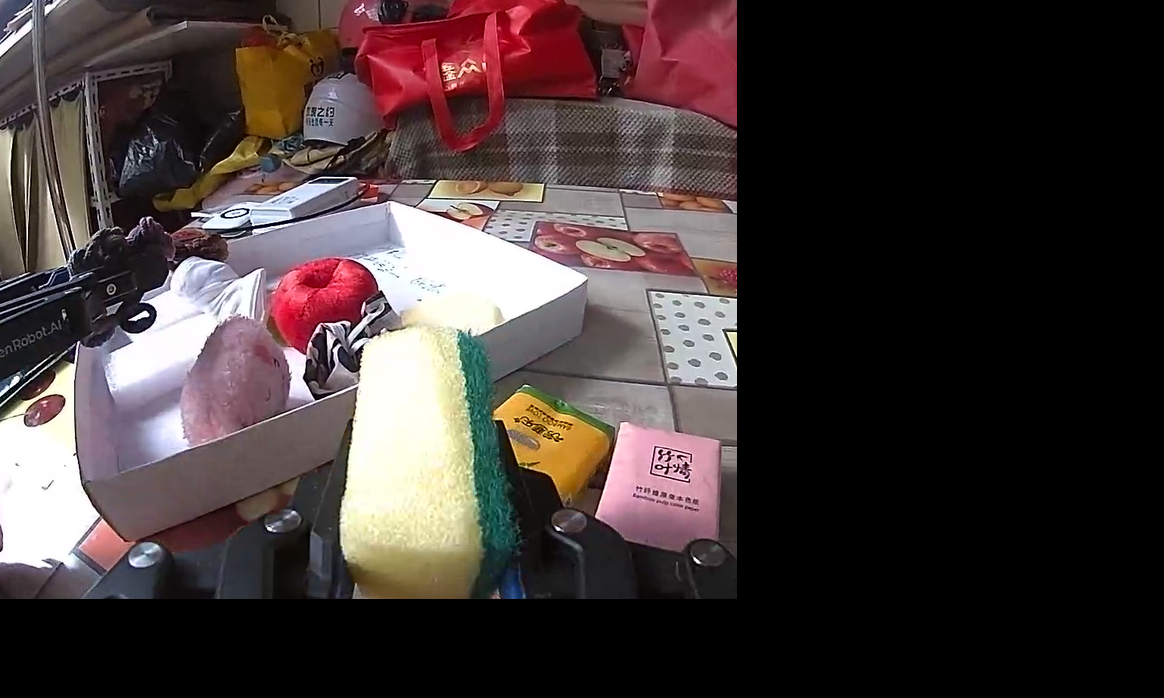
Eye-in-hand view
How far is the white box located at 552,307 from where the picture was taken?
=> 25.6 cm
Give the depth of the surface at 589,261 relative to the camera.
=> 38.7 cm
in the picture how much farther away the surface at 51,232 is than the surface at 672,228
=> 71.8 cm
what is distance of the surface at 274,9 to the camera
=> 110.0 cm
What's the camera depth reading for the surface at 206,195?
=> 111.8 cm
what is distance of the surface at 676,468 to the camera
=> 14.6 cm
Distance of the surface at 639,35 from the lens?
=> 64.9 cm
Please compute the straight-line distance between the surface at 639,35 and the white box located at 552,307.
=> 73.8 cm
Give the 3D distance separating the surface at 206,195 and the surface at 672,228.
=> 102.7 cm
